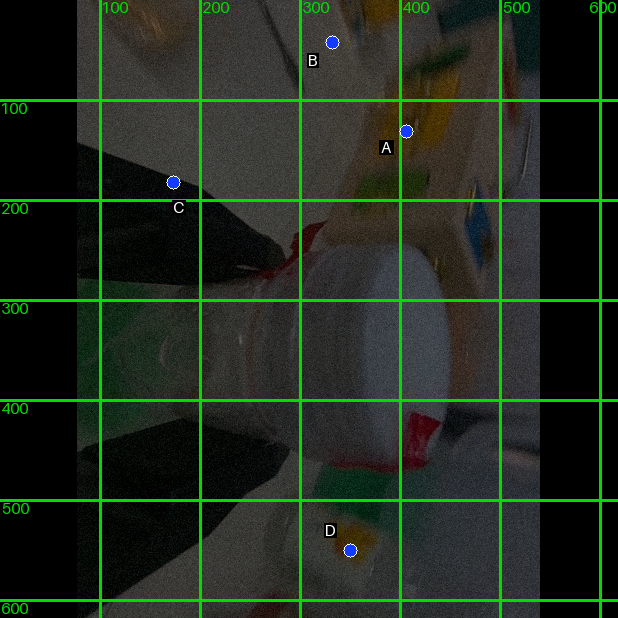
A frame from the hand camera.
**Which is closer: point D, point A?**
Point D

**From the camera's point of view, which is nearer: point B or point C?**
Point C

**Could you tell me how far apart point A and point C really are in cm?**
~37.7 centimeters

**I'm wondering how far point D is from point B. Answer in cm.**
~47.2 centimeters

